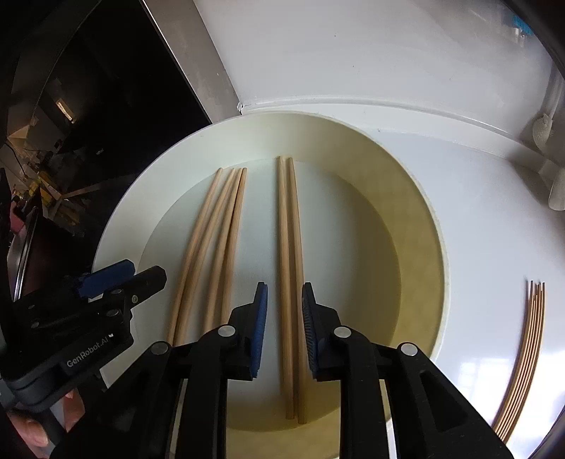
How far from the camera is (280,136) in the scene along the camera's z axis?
19.3cm

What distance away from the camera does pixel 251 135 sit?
199mm

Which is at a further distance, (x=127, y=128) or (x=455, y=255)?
(x=127, y=128)

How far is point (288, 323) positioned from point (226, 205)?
128 millimetres

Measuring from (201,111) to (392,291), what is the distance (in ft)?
0.834

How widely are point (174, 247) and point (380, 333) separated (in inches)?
7.99

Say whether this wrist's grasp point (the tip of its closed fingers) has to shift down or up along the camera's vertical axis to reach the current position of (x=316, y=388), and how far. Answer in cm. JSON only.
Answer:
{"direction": "down", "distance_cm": 6.7}

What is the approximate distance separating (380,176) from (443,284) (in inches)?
3.63

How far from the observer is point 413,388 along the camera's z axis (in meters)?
0.046

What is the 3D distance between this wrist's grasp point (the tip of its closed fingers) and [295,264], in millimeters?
41

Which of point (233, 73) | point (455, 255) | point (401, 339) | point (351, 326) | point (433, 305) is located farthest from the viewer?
point (233, 73)

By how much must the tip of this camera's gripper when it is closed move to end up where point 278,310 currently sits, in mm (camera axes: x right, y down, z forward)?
(-5, 16, 27)

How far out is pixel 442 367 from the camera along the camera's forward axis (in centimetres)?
12.4

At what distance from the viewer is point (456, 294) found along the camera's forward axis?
147 millimetres

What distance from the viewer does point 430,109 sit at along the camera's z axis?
0.197 meters

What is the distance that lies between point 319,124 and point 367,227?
0.095 m

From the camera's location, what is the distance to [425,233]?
10.9 cm

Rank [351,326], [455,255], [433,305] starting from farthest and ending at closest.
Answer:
[455,255]
[351,326]
[433,305]

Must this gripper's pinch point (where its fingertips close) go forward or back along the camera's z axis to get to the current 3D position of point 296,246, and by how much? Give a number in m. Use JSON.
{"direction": "forward", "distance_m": 0.042}

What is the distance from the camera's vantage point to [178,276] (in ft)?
0.612

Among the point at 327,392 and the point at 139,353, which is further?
the point at 139,353

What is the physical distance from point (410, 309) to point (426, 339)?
0.035 meters

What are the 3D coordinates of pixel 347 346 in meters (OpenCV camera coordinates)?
(0.023, 0.038, 0.069)

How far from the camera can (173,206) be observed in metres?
0.231

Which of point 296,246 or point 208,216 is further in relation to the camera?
point 208,216

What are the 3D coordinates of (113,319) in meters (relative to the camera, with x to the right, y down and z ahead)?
(-0.079, 0.037, 0.073)

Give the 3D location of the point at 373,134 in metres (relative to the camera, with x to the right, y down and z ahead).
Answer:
(0.119, -0.140, 0.244)
